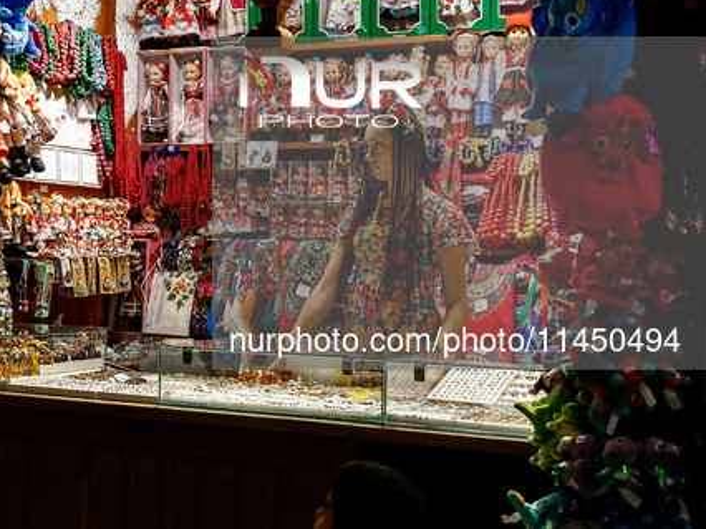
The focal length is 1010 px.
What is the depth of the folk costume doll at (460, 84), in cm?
362.9
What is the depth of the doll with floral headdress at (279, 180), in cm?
336.1
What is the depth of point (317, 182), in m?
3.27
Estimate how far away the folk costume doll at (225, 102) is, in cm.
378.1
